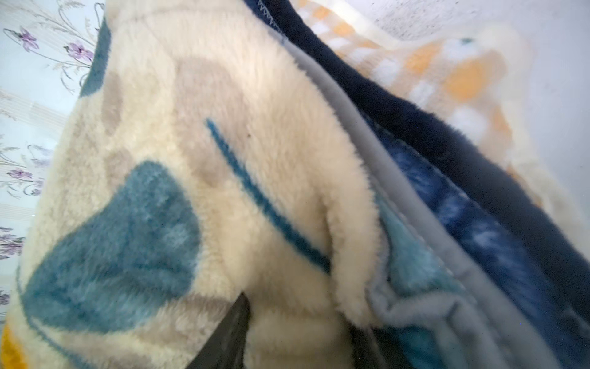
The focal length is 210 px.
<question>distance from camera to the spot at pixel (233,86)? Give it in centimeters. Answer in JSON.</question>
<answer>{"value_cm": 8}</answer>
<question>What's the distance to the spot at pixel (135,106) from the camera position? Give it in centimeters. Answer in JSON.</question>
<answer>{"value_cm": 9}</answer>
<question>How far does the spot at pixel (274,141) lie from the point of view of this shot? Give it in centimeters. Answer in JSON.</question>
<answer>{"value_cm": 8}</answer>
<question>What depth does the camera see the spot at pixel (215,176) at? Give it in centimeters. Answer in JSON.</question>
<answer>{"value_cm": 9}</answer>
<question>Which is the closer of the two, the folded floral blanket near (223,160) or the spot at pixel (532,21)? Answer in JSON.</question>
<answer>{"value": "folded floral blanket near (223,160)"}</answer>
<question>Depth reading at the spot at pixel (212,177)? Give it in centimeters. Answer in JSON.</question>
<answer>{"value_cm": 9}</answer>
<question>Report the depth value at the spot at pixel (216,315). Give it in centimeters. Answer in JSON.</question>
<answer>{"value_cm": 9}</answer>
